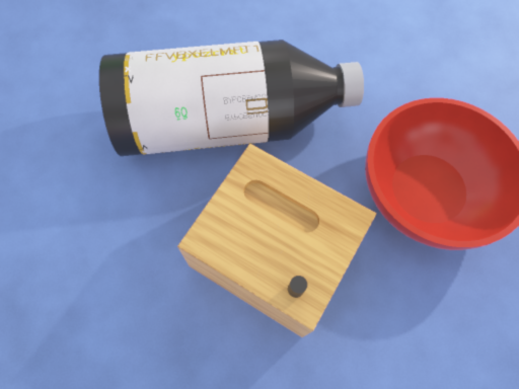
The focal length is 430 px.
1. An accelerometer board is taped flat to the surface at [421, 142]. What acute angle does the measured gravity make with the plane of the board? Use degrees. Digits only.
53
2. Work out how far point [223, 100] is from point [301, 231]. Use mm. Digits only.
93
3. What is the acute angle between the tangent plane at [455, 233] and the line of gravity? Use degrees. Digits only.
48
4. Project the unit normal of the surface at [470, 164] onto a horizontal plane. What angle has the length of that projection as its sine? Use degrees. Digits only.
38
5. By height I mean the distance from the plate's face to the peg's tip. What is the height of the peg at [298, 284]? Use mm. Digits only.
15
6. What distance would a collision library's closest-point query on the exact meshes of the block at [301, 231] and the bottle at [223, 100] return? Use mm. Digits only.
14
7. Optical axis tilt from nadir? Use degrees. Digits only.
22
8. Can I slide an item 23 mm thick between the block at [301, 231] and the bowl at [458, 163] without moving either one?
no
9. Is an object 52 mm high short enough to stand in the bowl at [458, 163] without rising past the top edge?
no
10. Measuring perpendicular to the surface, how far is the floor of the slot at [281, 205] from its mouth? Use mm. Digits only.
5
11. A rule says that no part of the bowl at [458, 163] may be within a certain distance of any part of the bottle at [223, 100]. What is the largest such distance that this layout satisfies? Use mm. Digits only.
20
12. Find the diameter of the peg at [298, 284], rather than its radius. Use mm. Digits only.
9
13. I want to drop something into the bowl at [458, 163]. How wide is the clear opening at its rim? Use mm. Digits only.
97
